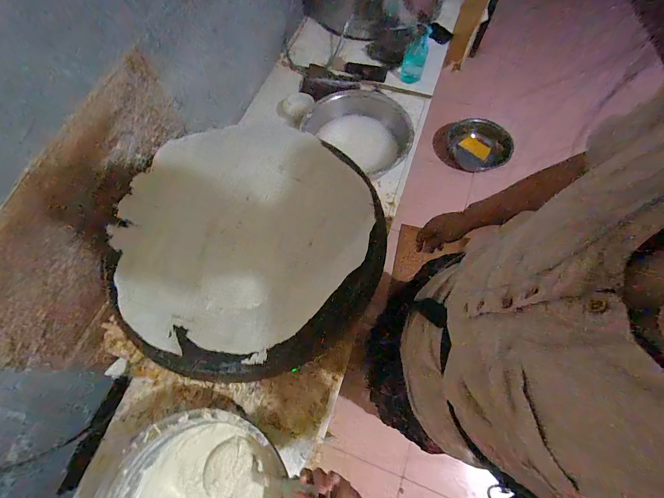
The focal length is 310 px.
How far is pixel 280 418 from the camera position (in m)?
0.75

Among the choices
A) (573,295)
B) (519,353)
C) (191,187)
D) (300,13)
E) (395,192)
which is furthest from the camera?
(300,13)

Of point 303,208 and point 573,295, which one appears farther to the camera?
point 303,208

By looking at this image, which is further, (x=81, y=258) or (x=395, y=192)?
(x=395, y=192)

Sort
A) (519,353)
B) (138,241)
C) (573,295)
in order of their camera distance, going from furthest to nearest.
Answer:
(138,241) > (519,353) > (573,295)

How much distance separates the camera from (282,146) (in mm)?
653

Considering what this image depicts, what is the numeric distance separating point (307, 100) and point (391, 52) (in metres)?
0.47

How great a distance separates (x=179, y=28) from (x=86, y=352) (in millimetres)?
853

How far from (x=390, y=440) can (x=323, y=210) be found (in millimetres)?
1055

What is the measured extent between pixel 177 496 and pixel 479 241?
2.645 ft

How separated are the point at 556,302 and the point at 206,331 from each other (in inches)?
18.16

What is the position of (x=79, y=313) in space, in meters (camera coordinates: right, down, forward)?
(-0.610, 0.157, 0.739)

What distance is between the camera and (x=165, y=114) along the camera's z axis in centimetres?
78.8

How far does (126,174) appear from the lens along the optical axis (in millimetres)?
721

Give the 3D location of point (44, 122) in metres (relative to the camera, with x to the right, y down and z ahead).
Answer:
(-0.554, -0.244, 0.588)

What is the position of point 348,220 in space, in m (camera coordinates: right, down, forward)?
(0.035, -0.059, 0.634)

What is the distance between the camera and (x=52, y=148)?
59.8 centimetres

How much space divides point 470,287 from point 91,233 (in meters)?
0.78

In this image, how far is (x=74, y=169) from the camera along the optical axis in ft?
2.09

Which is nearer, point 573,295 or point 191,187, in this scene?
point 573,295

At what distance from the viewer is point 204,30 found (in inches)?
33.32

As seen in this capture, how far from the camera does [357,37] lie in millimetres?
1211

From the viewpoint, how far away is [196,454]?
69.3 centimetres
